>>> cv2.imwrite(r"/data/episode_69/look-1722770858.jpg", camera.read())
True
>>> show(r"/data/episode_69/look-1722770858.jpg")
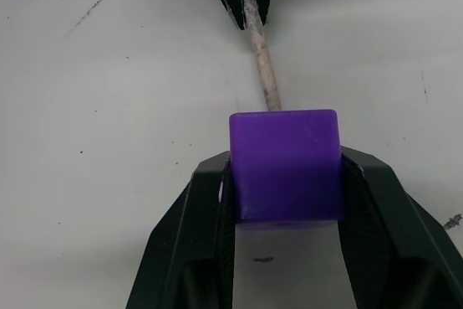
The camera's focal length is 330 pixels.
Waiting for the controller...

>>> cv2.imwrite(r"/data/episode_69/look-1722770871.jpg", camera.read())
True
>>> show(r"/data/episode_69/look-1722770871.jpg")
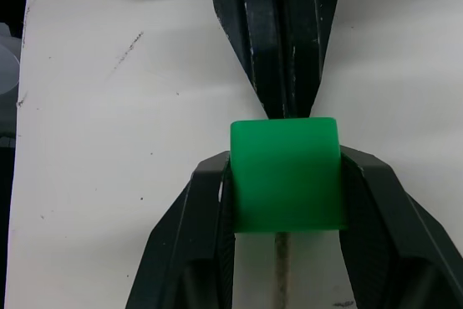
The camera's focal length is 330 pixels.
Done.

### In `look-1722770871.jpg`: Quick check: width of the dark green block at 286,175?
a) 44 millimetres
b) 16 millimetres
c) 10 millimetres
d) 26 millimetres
d) 26 millimetres

